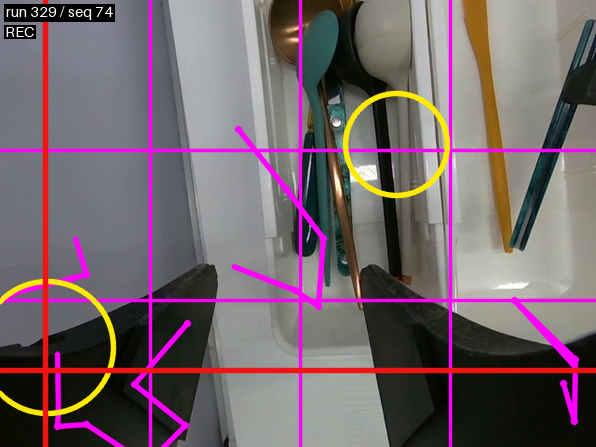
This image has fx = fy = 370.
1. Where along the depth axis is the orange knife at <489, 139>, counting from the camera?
About 23.5cm.
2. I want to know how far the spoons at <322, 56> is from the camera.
20.8cm from the camera.
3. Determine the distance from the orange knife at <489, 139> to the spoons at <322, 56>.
I'd say 12.1cm.
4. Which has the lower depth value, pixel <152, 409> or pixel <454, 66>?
Pixel <152, 409> is in front.
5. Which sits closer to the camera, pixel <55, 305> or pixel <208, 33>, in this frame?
Looks like pixel <55, 305>.
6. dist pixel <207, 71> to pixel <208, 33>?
The distance is about 2.7cm.
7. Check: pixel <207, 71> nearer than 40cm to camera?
yes
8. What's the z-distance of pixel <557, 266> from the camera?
About 23.4cm from the camera.
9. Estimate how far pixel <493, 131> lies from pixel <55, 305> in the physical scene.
Estimated: 27.4cm.
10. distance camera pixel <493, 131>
23.2cm or so.
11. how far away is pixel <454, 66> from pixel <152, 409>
I'd say 25.2cm.
